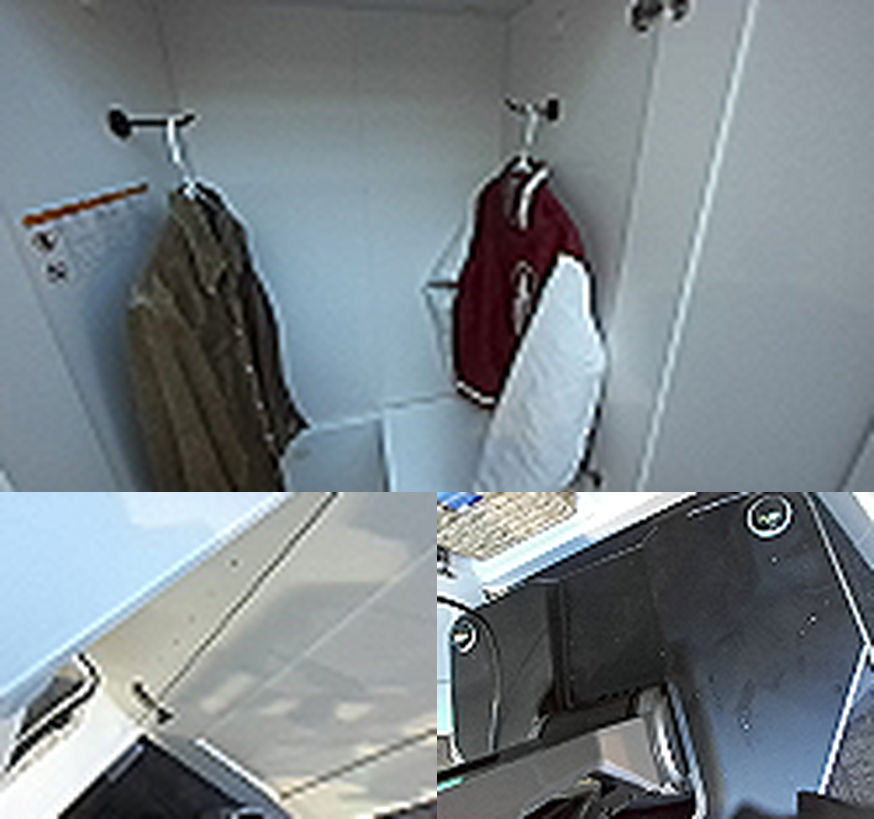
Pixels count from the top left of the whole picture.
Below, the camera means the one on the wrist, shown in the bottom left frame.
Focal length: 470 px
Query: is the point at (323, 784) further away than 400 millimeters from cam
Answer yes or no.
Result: Yes.
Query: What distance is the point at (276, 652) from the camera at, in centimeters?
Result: 62.8 centimeters.
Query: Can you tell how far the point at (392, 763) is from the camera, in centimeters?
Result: 67.2 centimeters.
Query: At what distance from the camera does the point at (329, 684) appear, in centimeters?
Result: 62.4 centimeters.
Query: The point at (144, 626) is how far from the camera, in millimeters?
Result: 721 millimeters.
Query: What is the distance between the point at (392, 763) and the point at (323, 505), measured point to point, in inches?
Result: 15.3 inches.
